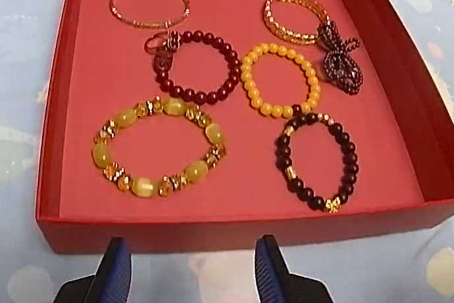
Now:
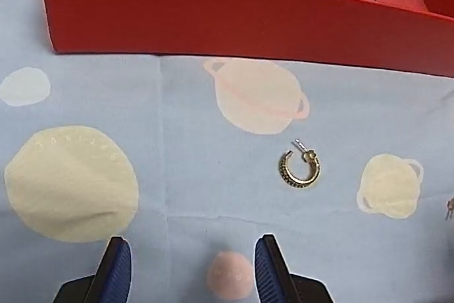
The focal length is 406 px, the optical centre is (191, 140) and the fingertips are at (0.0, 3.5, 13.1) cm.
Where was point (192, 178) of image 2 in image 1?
out of view
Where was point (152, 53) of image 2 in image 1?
[143, 253]
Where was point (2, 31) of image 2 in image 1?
[3, 225]
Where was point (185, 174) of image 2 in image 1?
out of view
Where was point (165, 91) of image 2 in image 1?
[155, 292]
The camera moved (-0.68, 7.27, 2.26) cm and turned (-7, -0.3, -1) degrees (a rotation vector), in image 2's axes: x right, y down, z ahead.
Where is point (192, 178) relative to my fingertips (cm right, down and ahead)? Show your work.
Same point in image 1: out of view, so can't triangulate
Depth ≈ 16.4 cm
Right of the camera = (x - centre x) × depth / focal length = (192 - 191) × 16.4 / 406 = 0.0 cm
Down from the camera = (y - centre y) × depth / focal length = (178 - 140) × 16.4 / 406 = 1.5 cm
Offset = (right, down, depth) - fingertips = (0.0, 1.5, 16.4) - (0.0, 3.5, 13.1) = (0.0, -2.0, 3.3) cm
Between the fingers? no
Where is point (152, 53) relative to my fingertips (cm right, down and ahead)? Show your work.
Same point in image 1: (143, 253)
Lens distortion: small
Without the rotation = (143, 253) rotated by (7, 0.3, 1) degrees = (145, 200)
Shift in y = 200 - 53 = 147 px
Pixels from centre = 200 - 140 = 60 px
Depth = (focal length × move down - pixels from centre × move ahead) / shift = (406 × 7.27 - 60 × 2.26) / 147 = (2951.62 - 135.6) / 147 = 2816.02 / 147 = 19.2 cm
Right of the camera = (x - centre x) × depth / focal length = (152 - 191) × 19.2 / 406 = -1.8 cm
Down from the camera = (y - centre y) × depth / focal length = (53 - 140) × 19.2 / 406 = -4.1 cm
Offset = (right, down, depth) - fingertips = (-1.8, -4.1, 19.2) - (0.0, 3.5, 13.1) = (-1.8, -7.6, 6.1) cm
Between the fingers? no
